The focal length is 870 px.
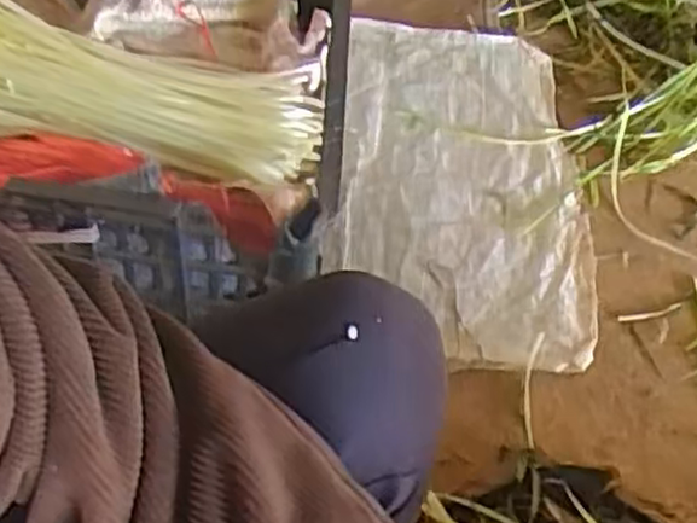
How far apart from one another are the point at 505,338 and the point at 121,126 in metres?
0.437

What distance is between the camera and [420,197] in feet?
3.278

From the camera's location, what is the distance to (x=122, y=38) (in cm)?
74.8

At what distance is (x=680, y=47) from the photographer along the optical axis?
3.720 ft

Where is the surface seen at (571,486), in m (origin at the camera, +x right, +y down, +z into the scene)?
(0.201, 0.202, 0.803)

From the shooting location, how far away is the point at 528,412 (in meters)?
0.846

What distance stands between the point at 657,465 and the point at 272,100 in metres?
0.493

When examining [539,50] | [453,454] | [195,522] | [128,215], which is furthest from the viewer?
[539,50]

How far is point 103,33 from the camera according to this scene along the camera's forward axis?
74.5 centimetres

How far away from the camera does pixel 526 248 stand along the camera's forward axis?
95.9 centimetres

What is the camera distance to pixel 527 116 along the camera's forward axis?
3.522ft

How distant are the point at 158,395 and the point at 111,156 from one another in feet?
1.210

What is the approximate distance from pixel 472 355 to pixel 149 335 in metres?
0.580

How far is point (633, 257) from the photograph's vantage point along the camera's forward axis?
0.962 metres

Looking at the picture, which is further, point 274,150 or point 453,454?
point 453,454

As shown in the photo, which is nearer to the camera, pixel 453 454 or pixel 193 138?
pixel 193 138

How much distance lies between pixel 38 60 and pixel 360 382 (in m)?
0.455

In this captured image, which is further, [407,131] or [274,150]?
[407,131]

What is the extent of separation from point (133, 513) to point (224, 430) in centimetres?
4.2

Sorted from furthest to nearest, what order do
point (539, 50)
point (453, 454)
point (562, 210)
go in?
point (539, 50) > point (562, 210) > point (453, 454)

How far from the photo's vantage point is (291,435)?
34.7cm

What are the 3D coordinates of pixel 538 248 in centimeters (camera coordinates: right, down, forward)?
(20.7, -1.5, 95.6)

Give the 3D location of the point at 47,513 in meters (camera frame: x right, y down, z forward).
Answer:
(-0.114, 0.095, 0.336)
